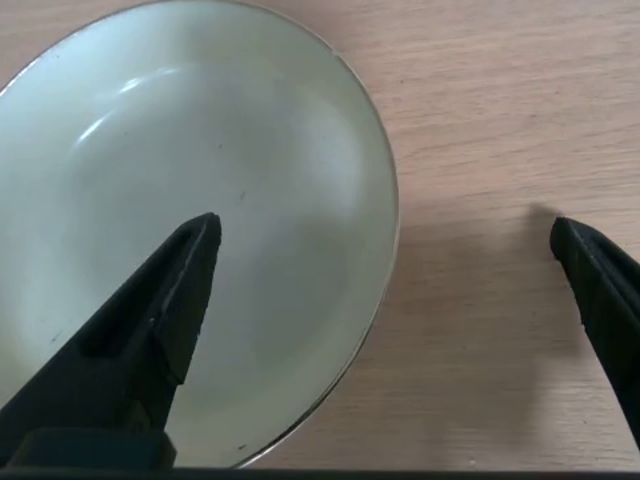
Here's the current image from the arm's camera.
What is the depth value of point [452, 346]? -> ~4.8 inches
What's the distance to point [276, 359] from the camera position? -> ~5.3 inches
Compute the depth of point [639, 64] in camera coordinates. -> ~5.3 inches
